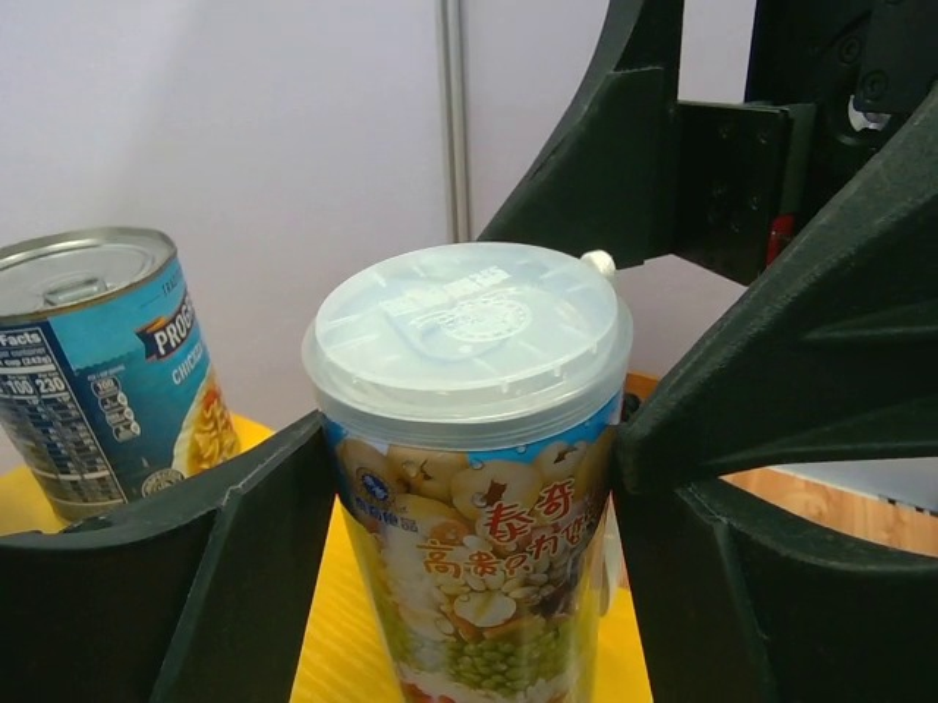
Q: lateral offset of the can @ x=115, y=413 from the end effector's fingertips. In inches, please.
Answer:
5.6 left
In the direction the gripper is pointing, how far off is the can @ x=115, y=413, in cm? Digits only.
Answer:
4.1
